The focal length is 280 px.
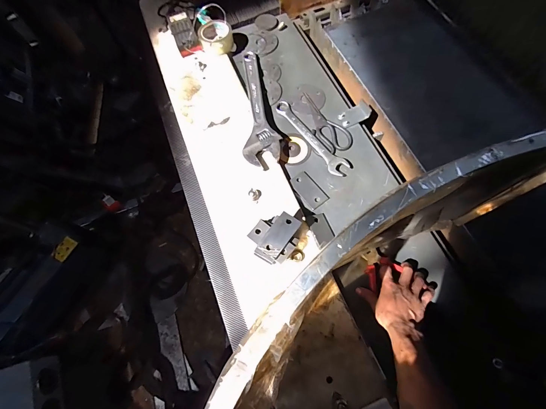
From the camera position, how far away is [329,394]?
521 mm

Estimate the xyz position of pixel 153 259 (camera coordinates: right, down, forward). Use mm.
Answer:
(-622, 286, 1442)

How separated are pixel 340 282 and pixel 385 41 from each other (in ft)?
2.57

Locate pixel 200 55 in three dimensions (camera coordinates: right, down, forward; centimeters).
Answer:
(-22.5, -45.9, 85.2)

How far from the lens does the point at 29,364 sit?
3.204 feet

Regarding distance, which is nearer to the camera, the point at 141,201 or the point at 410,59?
the point at 410,59

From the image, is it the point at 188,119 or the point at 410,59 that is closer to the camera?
the point at 188,119

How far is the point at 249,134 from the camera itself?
731 mm

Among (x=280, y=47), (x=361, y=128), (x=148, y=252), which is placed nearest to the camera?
(x=361, y=128)

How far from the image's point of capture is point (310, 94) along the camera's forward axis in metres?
0.80

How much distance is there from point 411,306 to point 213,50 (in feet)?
2.83

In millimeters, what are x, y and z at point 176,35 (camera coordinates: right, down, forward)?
(-295, -515, 839)

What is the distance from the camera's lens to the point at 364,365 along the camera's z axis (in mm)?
528

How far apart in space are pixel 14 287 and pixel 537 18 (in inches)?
72.34

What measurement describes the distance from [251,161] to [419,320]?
1.608 ft

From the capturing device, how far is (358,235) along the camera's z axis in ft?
1.72

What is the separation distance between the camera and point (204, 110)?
0.78 m

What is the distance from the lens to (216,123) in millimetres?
762

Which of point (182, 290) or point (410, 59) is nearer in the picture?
point (410, 59)

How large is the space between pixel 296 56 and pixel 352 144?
1.149 ft

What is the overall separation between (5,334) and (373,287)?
1.44 meters

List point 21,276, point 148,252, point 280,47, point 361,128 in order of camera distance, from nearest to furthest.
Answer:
point 361,128, point 280,47, point 21,276, point 148,252

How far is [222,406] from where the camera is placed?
20.0cm
